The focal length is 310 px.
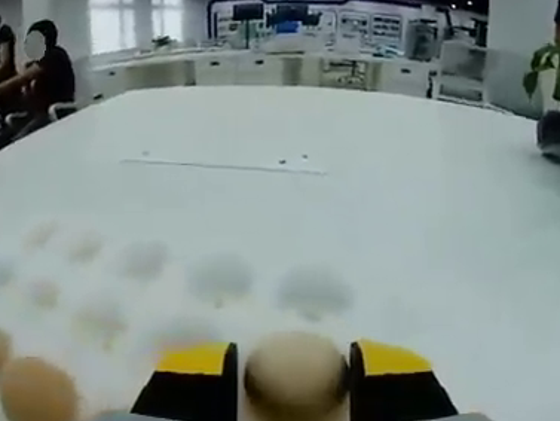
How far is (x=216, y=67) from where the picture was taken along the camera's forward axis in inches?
96.17

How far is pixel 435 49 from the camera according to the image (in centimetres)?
255.2

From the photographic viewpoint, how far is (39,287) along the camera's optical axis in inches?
6.04

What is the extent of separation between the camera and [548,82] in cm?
128.0

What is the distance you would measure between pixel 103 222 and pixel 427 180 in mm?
353

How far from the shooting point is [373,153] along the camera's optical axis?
408mm

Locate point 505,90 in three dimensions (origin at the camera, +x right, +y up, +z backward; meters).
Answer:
(1.337, 0.708, -1.408)

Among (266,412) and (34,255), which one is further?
(34,255)

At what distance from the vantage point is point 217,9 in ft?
18.241

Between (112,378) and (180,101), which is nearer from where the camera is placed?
(112,378)

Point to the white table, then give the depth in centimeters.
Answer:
(406,203), 29.4 centimeters

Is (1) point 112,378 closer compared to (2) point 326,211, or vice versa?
(1) point 112,378

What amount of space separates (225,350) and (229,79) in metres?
2.670

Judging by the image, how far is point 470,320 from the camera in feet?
0.544

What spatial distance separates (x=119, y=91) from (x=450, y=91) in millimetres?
3069

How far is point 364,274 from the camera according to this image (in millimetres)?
211

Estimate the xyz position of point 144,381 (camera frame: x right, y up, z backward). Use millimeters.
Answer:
(-59, -74, -112)

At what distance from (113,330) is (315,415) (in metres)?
0.107

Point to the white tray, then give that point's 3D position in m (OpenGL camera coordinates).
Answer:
(184, 275), at (-0.061, -0.042, -0.193)
